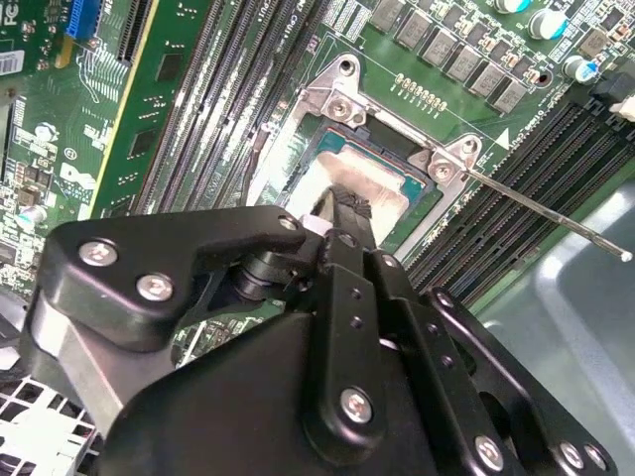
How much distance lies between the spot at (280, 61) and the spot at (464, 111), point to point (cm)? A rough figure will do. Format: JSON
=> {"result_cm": 7}
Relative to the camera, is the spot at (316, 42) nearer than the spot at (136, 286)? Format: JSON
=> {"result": false}
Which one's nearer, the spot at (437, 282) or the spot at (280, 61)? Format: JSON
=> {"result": "spot at (280, 61)"}
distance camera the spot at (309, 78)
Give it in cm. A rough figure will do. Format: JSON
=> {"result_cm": 14}
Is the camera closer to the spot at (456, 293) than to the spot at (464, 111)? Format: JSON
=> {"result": false}
